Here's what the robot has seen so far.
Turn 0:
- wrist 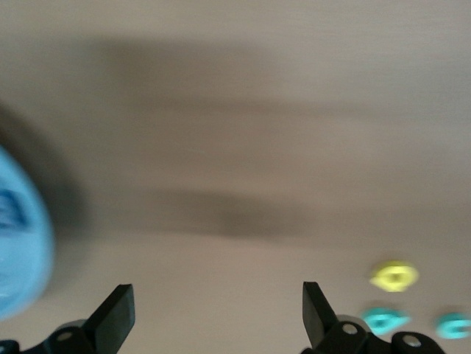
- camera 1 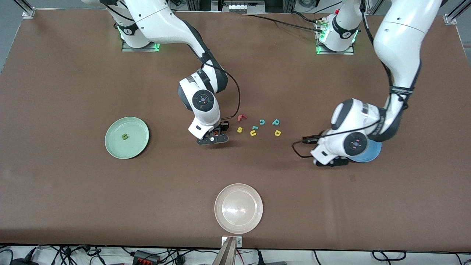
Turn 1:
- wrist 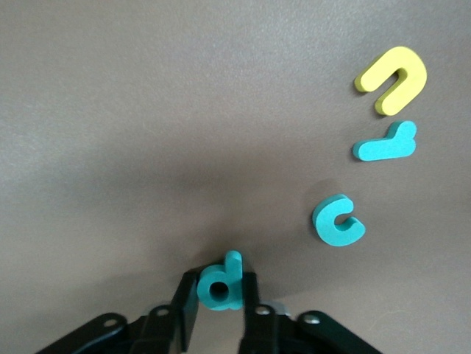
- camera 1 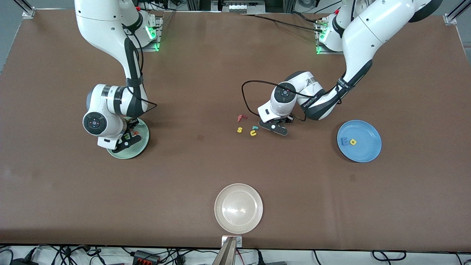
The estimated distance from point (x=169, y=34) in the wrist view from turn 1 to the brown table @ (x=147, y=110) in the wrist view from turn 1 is 3 cm.
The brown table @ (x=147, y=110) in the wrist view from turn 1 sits 13 cm from the camera.
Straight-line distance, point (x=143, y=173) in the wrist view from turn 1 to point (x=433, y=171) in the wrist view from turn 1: 14 cm.
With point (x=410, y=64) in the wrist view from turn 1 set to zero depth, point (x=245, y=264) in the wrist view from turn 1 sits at 3 cm.
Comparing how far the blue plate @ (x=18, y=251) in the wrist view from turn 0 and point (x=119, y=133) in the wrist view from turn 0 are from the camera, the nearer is point (x=119, y=133) in the wrist view from turn 0.
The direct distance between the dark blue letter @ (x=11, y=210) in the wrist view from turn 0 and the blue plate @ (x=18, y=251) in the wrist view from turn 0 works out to 4 cm.
